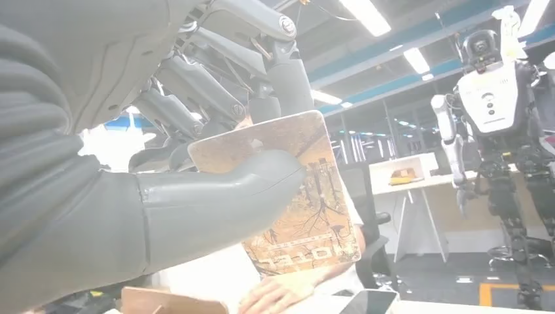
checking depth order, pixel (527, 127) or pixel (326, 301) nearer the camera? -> Pixel (326, 301).
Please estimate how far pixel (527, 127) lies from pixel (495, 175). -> Around 0.9 ft.
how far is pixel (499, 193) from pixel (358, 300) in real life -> Around 4.4 ft.
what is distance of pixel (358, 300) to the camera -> Around 1.5 ft.
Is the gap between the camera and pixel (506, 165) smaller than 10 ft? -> Yes.
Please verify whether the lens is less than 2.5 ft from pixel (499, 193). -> No.
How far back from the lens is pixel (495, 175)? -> Around 4.5 ft.
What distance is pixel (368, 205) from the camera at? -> Around 3.7 ft.
